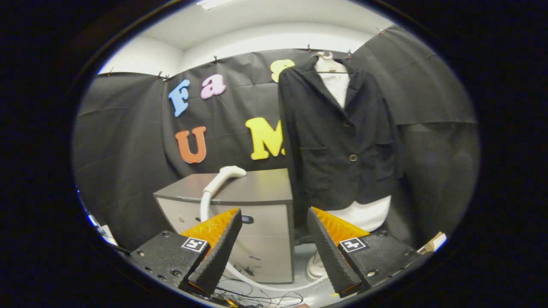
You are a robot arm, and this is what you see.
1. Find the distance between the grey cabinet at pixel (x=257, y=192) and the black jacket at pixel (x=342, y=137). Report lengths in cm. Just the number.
33.2
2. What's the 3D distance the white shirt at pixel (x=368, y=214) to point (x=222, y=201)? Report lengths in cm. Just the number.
52.5
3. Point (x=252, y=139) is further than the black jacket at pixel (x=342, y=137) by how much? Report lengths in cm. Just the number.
50.8
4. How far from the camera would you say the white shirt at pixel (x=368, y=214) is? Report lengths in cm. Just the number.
40.4
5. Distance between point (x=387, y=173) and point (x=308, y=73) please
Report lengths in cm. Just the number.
49.8
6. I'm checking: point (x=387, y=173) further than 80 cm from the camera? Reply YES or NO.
NO
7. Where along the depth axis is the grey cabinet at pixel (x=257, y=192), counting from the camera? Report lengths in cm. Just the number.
40.5
